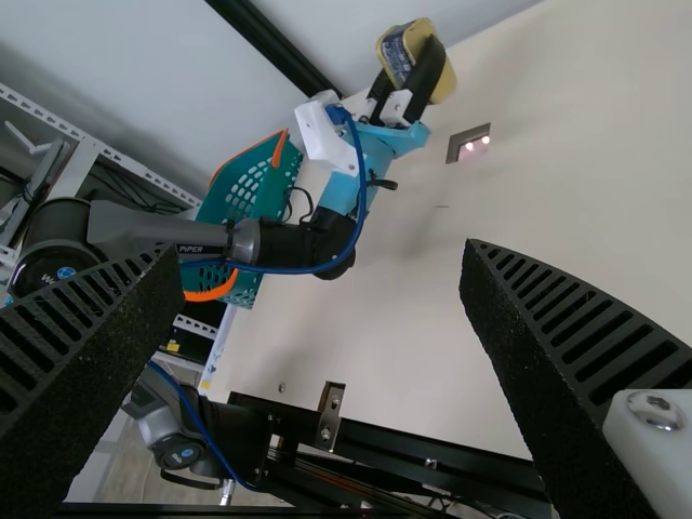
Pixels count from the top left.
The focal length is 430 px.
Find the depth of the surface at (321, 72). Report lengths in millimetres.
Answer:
866 millimetres
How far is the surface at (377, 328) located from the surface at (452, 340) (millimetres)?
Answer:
112 millimetres
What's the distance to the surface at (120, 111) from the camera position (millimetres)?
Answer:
1211 millimetres
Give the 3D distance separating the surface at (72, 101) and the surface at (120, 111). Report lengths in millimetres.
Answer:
146 millimetres
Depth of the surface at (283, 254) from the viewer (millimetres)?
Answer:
448 millimetres
